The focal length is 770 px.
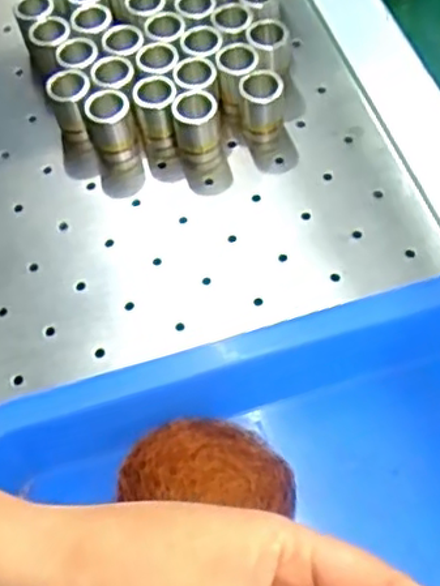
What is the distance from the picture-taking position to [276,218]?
393mm

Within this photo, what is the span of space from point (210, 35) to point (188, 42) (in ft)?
0.041

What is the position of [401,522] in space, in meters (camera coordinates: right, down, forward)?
(0.075, 0.095, 0.309)

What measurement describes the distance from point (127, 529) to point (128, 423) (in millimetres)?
108

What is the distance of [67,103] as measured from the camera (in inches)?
15.72

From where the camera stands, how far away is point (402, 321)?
0.324 meters

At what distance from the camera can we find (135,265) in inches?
15.14

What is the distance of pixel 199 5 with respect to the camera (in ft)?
1.404

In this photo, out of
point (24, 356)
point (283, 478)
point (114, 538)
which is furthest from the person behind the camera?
point (24, 356)

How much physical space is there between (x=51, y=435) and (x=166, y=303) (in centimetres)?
9.0

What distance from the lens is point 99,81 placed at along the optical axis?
40.8 centimetres

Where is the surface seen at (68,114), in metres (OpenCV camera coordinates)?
(-0.078, -0.091, 0.405)

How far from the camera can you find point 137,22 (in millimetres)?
427

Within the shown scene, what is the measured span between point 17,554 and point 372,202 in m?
0.258

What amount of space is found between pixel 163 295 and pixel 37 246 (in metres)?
0.070

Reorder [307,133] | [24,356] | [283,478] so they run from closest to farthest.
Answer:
[283,478], [24,356], [307,133]

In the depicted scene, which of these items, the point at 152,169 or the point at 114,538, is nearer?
the point at 114,538

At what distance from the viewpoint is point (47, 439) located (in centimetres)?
31.1

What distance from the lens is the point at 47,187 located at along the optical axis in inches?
16.32

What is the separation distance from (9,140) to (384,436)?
0.259 metres

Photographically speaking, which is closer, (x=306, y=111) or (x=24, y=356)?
(x=24, y=356)

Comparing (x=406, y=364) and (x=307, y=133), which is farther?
(x=307, y=133)

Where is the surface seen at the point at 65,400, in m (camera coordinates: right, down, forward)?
(-0.063, 0.044, 0.314)
